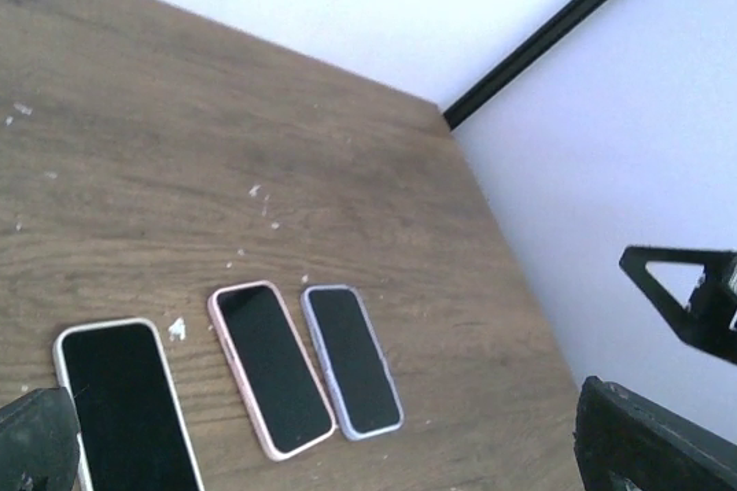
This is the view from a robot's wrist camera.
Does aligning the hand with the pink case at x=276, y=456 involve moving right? no
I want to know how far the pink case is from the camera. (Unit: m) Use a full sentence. From the look of it, the pink case is 0.423 meters from the camera.
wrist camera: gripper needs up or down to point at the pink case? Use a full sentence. In the camera picture, the jaws need to travel toward the pink case by going down.
